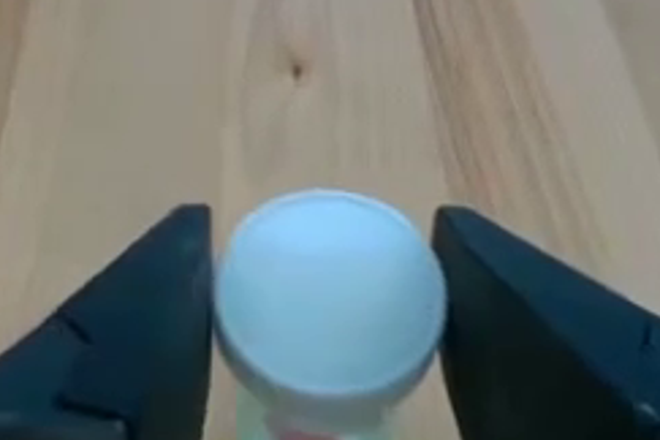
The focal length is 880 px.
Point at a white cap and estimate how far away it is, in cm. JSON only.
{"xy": [330, 294], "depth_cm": 10.2}
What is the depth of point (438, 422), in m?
0.15
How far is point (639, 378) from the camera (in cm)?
6.4
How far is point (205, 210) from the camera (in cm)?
10.4
